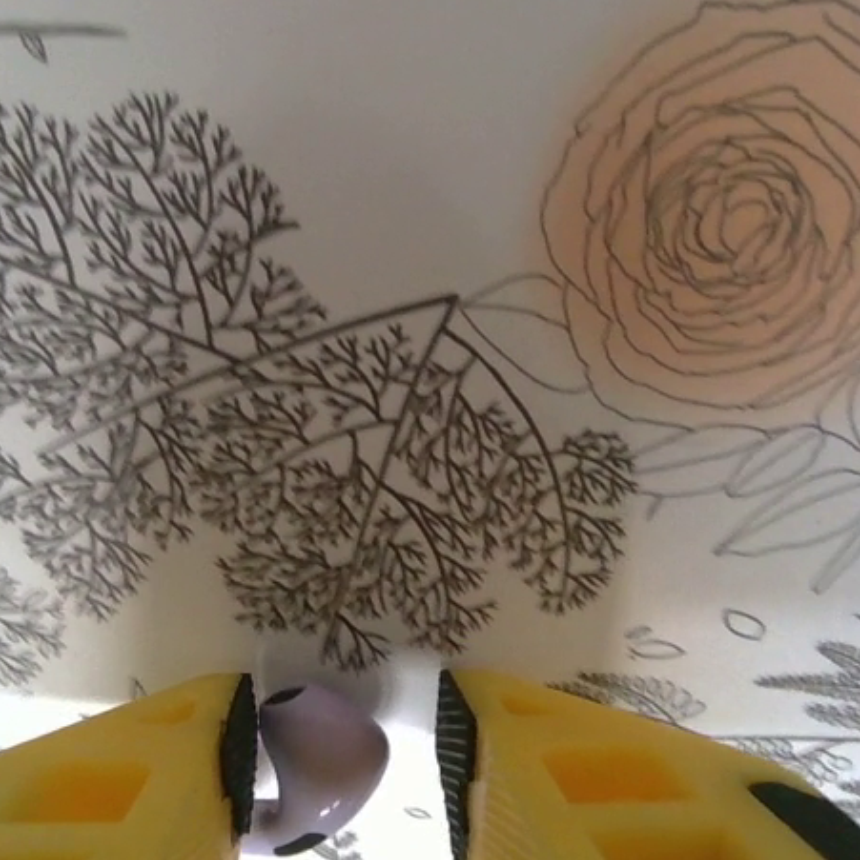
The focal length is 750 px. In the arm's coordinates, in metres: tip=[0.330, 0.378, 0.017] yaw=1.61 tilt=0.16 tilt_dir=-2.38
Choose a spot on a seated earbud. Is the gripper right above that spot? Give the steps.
Seated earbud: at (327, 746)
Spot straight below the gripper: (348, 704)
Error right in the picture ≈ -0.002 m
Error up in the picture ≈ -0.002 m
Picture right, in the arm's axes = (cos(yaw), sin(yaw)) = (cos(1.61), sin(1.61)) = (-0.039, 0.999)
Picture up, in the arm's axes = (-sin(yaw), cos(yaw)) = (-0.999, -0.039)
Move = error right · picture right + error up · picture up = -0.002 · (-0.039, 0.999) + (-0.002) · (-0.999, -0.039) = (0.002, -0.002) m
Goal = tip + move = (0.330, 0.378) + (0.002, -0.002) = (0.332, 0.376) m
Length of the move = √(0.002² + (-0.002)²) = 0.003 m
Lined up (within 0.02 m)? 0.003 < 0.02, so yes
